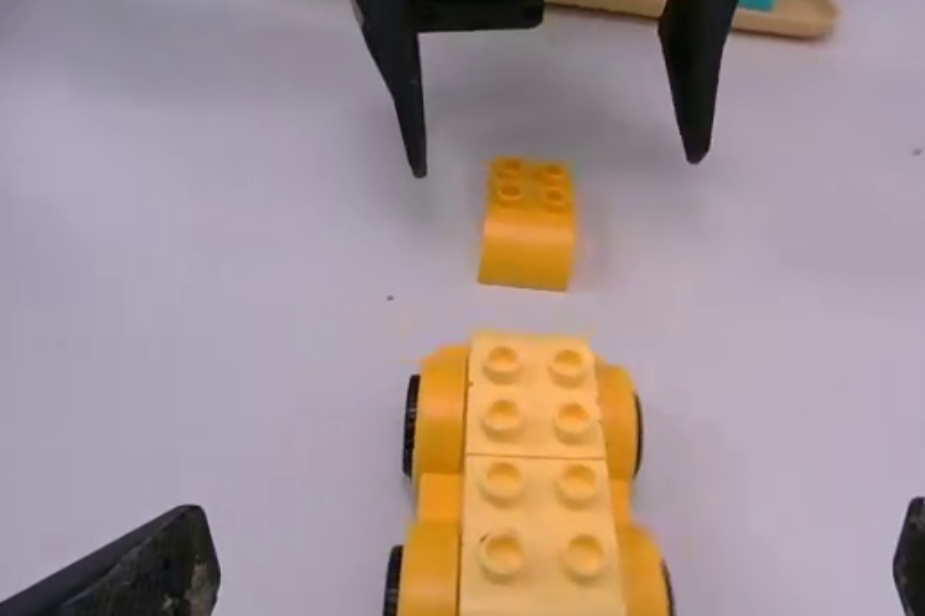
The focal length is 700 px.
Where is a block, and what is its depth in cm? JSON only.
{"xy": [529, 216], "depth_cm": 24.3}
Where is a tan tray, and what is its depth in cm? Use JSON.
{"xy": [806, 11], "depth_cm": 46.2}
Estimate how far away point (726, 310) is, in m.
0.26
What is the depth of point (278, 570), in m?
0.17
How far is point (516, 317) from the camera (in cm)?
23.7
